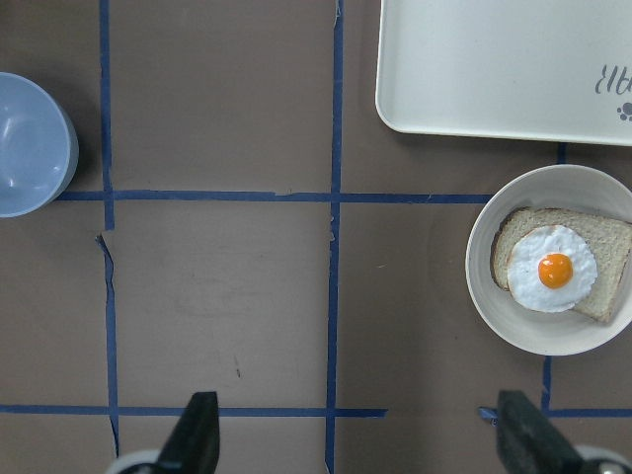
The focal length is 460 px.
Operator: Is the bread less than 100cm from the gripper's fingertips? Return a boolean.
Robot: True
